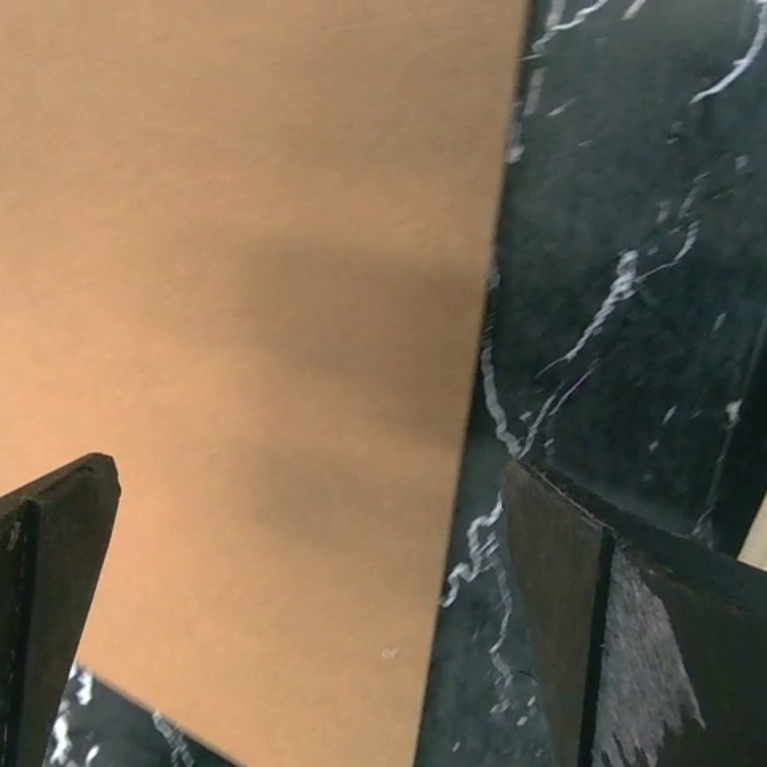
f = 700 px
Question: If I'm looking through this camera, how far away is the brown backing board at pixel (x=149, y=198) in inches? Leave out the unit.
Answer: 8

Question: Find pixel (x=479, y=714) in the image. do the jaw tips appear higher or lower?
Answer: higher

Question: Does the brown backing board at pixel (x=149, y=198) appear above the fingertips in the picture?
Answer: yes

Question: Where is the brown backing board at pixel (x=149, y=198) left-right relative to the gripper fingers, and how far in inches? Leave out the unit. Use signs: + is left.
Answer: 2

